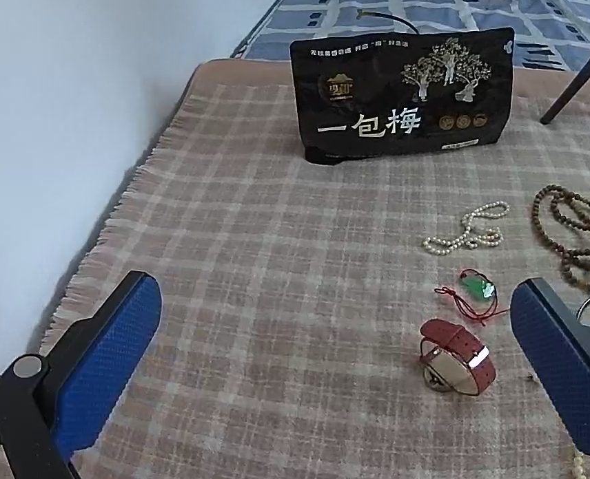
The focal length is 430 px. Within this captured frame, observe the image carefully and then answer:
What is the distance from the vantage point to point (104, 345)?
8.8 cm

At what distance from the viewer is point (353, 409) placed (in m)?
0.292

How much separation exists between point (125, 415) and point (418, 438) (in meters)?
0.219

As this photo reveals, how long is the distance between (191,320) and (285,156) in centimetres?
22.6

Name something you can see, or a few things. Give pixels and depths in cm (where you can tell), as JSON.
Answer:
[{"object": "red watch", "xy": [453, 356], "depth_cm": 26.0}, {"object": "pearl strand", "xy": [467, 228]}, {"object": "black snack bag", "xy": [402, 94], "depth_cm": 41.4}]

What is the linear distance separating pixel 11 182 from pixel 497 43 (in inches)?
19.48

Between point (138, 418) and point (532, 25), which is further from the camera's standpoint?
point (532, 25)

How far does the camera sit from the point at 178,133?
0.535 m

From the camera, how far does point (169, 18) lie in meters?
0.524

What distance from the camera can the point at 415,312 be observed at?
0.336 m

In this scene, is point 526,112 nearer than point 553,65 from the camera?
Yes

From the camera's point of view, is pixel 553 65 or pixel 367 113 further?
pixel 553 65

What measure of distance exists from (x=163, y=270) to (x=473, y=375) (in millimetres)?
281

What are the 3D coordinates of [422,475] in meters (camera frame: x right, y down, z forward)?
(0.081, 0.168, 0.253)

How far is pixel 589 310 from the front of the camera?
301mm

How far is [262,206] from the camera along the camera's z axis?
43.5 centimetres

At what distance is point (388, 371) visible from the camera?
30.6 centimetres

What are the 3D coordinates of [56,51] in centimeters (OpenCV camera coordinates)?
(-23.9, -16.9, 33.9)
